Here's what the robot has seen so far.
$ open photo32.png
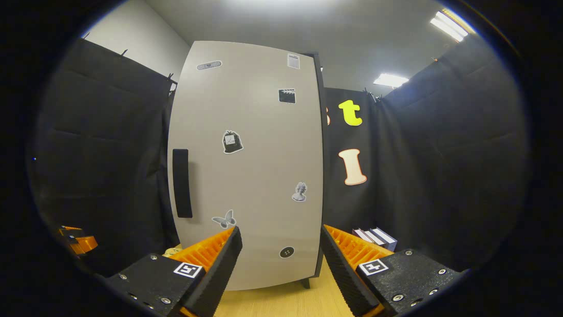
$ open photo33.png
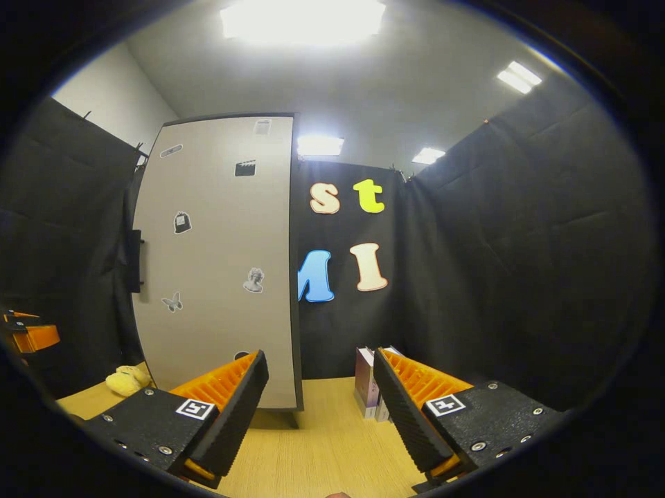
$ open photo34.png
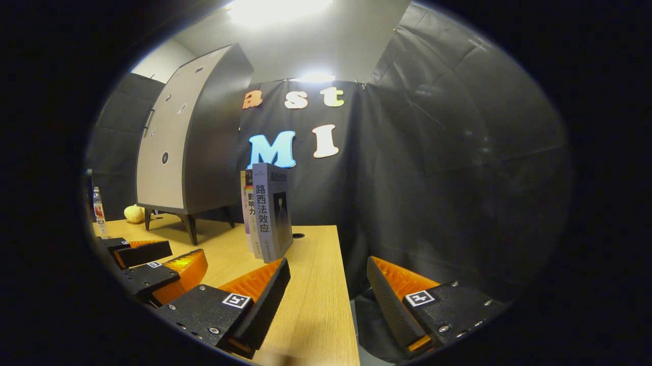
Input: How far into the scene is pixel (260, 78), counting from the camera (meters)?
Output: 1.103 metres.
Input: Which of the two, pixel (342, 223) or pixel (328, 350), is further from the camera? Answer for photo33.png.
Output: Pixel (342, 223).
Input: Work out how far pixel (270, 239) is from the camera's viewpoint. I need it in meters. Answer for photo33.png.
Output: 0.379 metres.
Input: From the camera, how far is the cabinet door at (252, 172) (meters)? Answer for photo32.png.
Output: 0.318 metres.
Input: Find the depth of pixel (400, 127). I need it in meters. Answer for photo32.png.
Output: 0.882 metres.
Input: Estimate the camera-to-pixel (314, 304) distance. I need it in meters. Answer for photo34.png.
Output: 0.221 metres.
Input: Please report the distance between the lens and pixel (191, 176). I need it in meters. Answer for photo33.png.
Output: 0.333 metres.
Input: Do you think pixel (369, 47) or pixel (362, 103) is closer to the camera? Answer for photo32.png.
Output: Pixel (362, 103).
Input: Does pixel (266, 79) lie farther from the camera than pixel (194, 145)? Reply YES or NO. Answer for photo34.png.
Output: YES.
